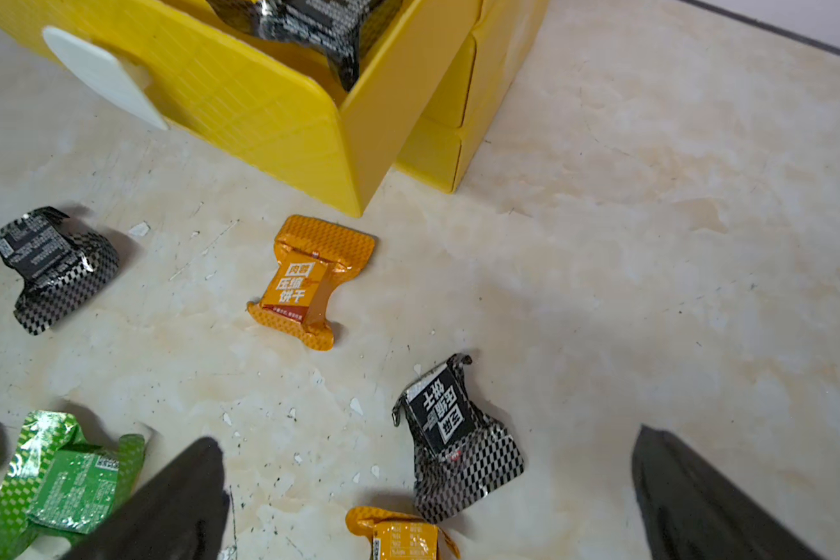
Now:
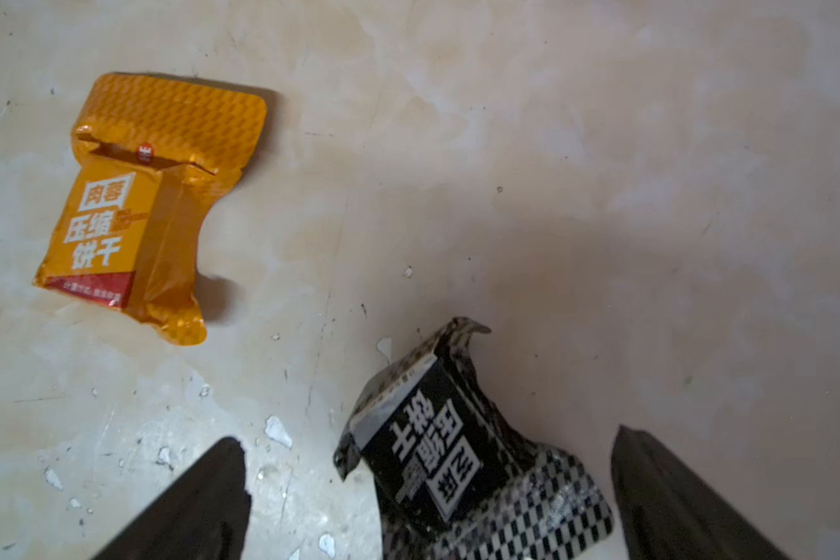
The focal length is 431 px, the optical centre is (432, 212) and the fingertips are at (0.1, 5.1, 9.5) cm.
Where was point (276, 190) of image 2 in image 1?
[371, 283]
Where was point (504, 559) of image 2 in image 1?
[471, 472]
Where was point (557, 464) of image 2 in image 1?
[500, 429]
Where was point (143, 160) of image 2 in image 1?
[315, 258]
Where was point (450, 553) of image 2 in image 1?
[445, 460]
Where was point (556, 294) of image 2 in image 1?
[504, 351]
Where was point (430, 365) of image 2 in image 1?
[444, 368]
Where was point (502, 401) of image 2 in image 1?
[475, 399]
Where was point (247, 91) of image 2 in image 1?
[364, 234]
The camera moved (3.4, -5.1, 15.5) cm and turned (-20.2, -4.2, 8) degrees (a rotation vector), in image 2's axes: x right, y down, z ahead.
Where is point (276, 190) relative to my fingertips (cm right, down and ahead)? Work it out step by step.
Same point in image 1: (371, 283)
Lens distortion: small
Corrected for the turn = (371, 283) rotated by (20.2, 4.2, -8) degrees = (403, 136)
Parallax in x = 403 - 276 = 127 px
Pixels from centre = 403 - 432 = -29 px
Depth = (focal length · move right - pixels from centre · move ahead) / parallax = (431 · 3.4 - (-29) · 15.5) / 127 = (1465.4 - (-449.5)) / 127 = 1914.9 / 127 = 15.1 cm
Right of the camera = (x - centre x) · depth / focal length = (276 - 432) · 15.1 / 431 = -5.5 cm
Down from the camera = (y - centre y) · depth / focal length = (190 - 212) · 15.1 / 431 = -0.8 cm
From the fingertips = (right, down, depth) - fingertips = (-5.5, -0.8, 15.1) - (0.1, 5.1, 9.5) = (-5.6, -5.9, 5.6) cm
Is that point where the fingertips would close? no
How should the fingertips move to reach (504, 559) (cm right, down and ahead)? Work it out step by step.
Same point in image 1: (471, 472)
Lens distortion: small
Corrected for the turn = (471, 472) rotated by (20.2, 4.2, -8) degrees = (518, 288)
Parallax in y = 288 - 559 = -271 px
Pixels from centre = 288 - 212 = 76 px
Depth = (focal length · move down - pixels from centre · move ahead) / parallax = (431 · (-5.1) - 76 · 15.5) / (-271) = (-2198.1 - 1178) / (-271) = -3376.1 / (-271) = 12.5 cm
Right of the camera ≈ 2.1 cm
Down from the camera ≈ 9.4 cm
From the fingertips = (right, down, depth) - fingertips = (2.1, 9.4, 12.5) - (0.1, 5.1, 9.5) = (2.0, 4.3, 3.0) cm
Is that point where the fingertips would close? no
